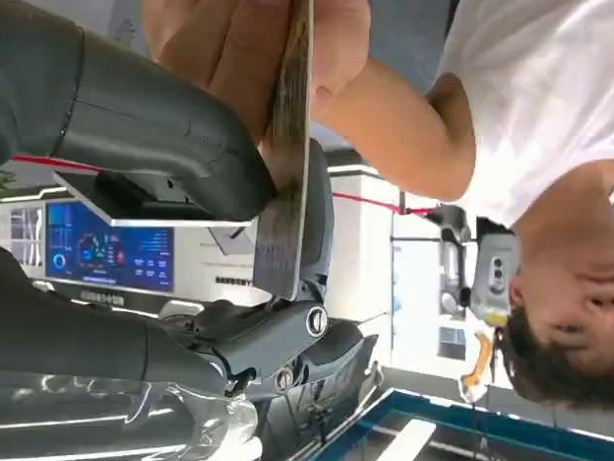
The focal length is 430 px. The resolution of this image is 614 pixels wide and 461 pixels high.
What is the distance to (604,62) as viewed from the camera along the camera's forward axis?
22.57 inches

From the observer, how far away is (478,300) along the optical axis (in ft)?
5.754

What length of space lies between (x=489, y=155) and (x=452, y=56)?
167mm

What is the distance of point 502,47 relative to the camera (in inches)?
23.73

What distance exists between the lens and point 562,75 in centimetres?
58.2

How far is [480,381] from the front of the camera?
1704mm

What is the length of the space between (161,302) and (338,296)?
2.656m

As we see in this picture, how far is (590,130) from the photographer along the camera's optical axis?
0.597m

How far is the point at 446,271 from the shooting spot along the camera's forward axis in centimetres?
198.0

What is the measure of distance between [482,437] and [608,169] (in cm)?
349.5

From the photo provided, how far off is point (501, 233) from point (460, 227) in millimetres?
252

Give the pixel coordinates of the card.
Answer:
(287, 171)

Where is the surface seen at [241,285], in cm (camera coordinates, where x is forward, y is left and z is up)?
(575.2, 90.2, -74.4)

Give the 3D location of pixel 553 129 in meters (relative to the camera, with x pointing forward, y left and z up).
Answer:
(0.604, -0.332, 0.137)

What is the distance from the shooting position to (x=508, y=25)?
0.601 metres
